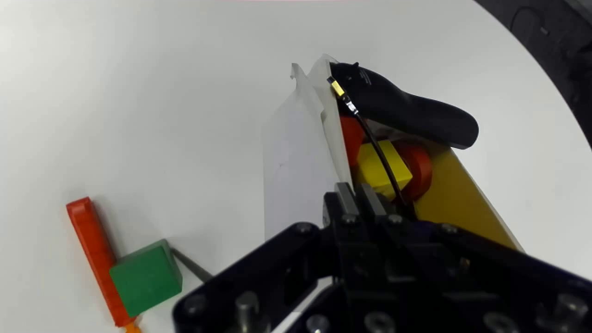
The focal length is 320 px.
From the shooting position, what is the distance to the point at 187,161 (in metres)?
0.363

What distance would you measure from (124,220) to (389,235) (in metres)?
0.315

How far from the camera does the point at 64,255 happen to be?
0.324 meters

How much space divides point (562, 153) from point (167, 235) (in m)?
0.642

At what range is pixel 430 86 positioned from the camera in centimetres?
46.9

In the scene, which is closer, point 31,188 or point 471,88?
point 31,188

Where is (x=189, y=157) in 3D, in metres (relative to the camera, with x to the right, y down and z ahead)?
(-0.117, -0.010, 0.364)

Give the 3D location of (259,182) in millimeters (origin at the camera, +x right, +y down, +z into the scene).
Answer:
(-39, 21, 386)

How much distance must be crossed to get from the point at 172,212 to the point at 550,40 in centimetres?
211.9

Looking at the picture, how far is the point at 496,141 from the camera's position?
50.3 cm

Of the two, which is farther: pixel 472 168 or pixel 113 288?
pixel 472 168

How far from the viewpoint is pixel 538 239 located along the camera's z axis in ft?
1.697

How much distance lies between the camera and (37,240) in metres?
0.317

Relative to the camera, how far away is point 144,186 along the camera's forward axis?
1.143 ft

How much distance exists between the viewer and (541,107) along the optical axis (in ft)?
1.759

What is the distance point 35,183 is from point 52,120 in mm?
65

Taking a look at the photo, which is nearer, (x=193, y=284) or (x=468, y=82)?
(x=193, y=284)

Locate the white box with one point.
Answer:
(299,175)
